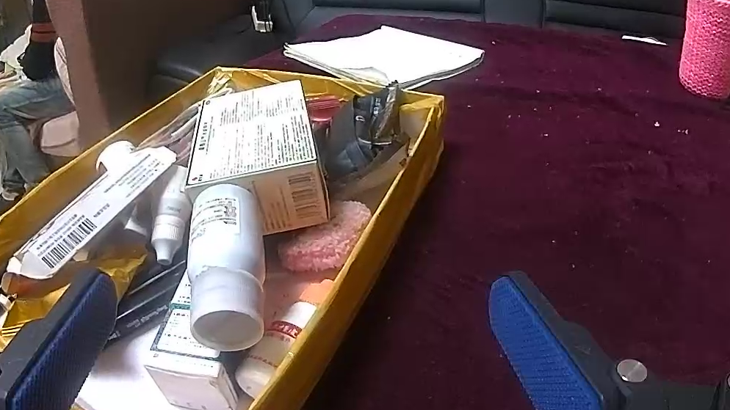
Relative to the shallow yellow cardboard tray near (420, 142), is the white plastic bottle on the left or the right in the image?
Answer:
left
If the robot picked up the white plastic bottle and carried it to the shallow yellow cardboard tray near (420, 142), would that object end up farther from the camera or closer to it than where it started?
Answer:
farther
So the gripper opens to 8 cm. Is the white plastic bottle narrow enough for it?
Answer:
yes
